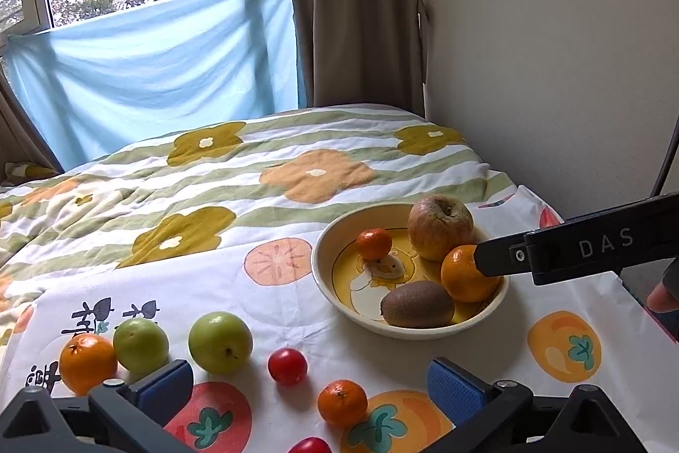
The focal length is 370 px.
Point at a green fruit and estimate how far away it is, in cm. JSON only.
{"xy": [220, 338], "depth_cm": 29.0}
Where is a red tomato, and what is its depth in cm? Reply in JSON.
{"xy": [286, 363], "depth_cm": 29.0}
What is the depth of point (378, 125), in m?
1.143
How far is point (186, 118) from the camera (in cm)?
146.7
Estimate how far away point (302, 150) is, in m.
1.042
